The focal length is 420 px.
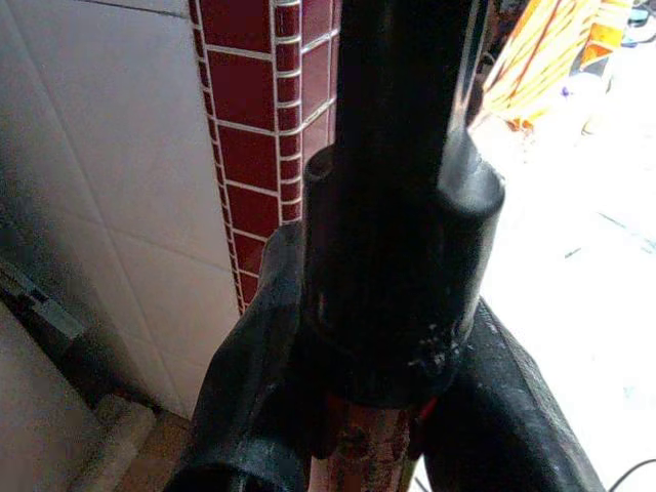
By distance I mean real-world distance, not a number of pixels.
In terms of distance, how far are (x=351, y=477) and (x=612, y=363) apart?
1044 mm

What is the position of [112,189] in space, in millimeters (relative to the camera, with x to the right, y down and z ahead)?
(-199, -52, 377)

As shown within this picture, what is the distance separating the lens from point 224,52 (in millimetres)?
235

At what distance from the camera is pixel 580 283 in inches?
41.38

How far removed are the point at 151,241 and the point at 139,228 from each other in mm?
17

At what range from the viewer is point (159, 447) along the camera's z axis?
2.490 feet

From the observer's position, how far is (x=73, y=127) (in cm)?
34.1

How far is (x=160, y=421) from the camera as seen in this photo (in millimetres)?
782

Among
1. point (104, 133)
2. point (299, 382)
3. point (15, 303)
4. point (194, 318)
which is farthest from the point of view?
point (15, 303)

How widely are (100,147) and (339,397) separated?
0.35 m

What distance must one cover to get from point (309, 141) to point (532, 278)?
952 millimetres

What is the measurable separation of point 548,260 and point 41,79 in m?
1.13

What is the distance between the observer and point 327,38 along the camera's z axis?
0.26 meters

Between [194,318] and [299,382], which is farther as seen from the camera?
[194,318]

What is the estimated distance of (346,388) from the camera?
0.202ft

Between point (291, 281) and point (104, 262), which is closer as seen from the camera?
point (291, 281)

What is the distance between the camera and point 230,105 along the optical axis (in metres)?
0.26

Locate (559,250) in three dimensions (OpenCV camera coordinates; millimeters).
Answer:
(620, 11, 1133)

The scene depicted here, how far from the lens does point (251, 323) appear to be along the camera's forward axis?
0.07 meters

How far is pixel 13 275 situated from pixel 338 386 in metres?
0.69

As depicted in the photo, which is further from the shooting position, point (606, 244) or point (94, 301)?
point (606, 244)

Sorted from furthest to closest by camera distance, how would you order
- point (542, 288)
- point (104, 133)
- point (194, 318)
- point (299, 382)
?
point (542, 288)
point (194, 318)
point (104, 133)
point (299, 382)

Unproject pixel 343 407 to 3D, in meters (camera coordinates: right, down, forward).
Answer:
(0.002, 0.025, 0.064)
